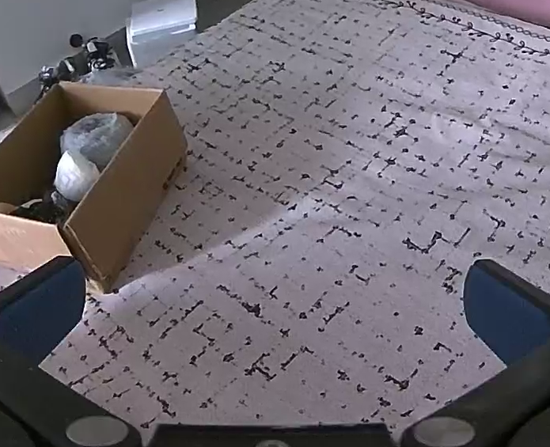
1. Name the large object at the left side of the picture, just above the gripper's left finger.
An open cardboard box
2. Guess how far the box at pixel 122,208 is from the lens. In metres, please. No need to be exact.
0.54
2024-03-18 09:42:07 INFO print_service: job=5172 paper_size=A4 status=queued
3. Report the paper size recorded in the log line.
The recorded paper size is A4.
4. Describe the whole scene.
A pale fabric with a dark broken-line pattern covers most of the view. An open cardboard box holding plastic-wrapped items sits on the left, with a white container and some dark objects behind it. Two blue-padded gripper fingers reach in from the lower corners.
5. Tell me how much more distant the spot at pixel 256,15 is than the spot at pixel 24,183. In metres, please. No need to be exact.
0.22
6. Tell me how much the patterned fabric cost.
Can't tell from the photo
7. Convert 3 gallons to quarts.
12 quarts
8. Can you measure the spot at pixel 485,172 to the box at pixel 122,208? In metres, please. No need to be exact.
0.34
